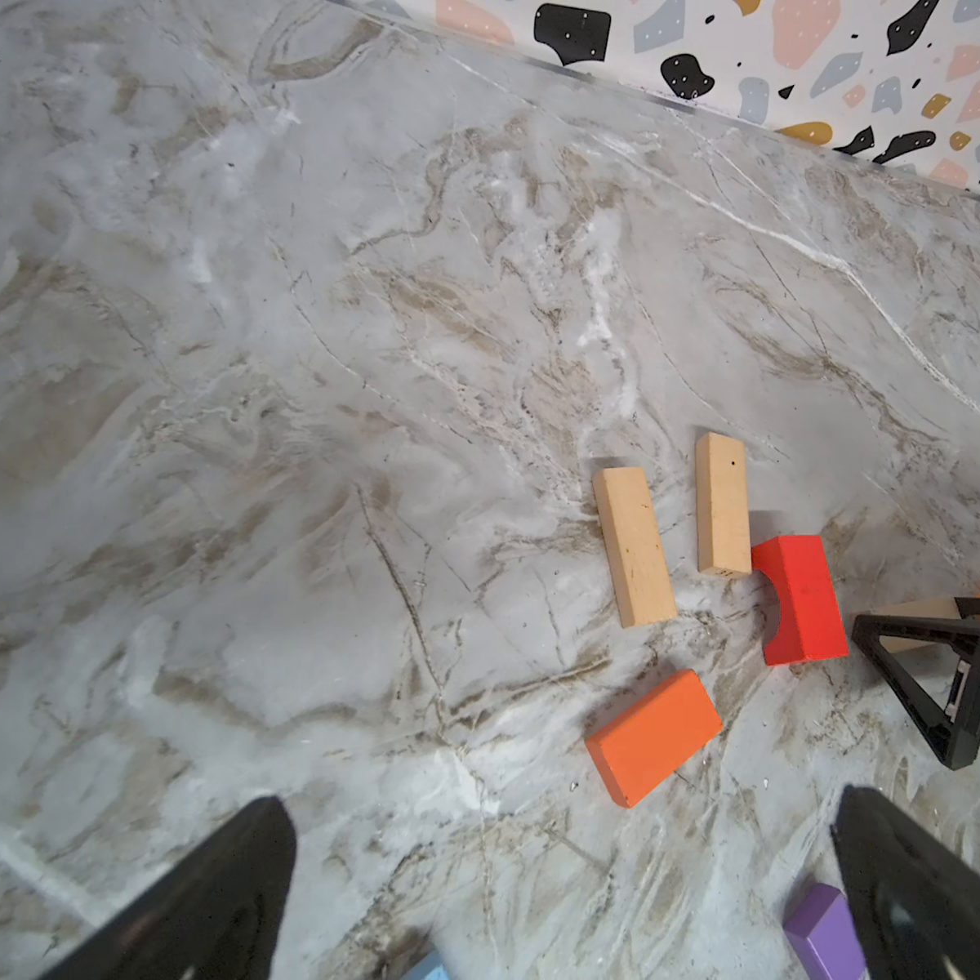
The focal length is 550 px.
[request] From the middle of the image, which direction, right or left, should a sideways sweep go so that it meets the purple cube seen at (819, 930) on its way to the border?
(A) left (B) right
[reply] (B)
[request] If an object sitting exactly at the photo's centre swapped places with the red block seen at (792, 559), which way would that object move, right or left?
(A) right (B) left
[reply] (A)
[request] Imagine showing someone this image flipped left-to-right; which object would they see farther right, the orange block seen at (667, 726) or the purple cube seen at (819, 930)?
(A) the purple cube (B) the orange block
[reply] (B)
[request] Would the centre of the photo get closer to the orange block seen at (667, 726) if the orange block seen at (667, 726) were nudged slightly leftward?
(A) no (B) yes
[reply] (B)
